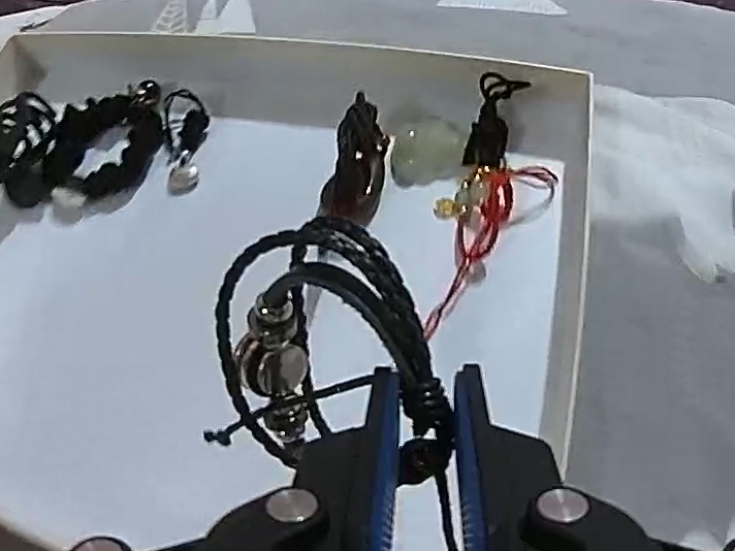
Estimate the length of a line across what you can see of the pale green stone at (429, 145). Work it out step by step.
Physical span ≈ 3.1 cm
Opposite edges: (429, 117), (429, 184)
Span in pixels = 184 − 117 = 67 px
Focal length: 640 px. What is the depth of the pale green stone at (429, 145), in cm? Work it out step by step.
Depth = focal length × physical span ÷ span in pixels = 640 × 3.1 ÷ 67 = 29.6 cm
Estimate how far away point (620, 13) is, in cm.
33.3
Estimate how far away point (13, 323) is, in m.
0.251
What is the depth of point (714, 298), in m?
0.245
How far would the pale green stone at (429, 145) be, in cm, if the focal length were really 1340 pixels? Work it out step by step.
Depth = focal length × physical span ÷ span in pixels = 1340 × 3.1 ÷ 67 = 62.0 cm
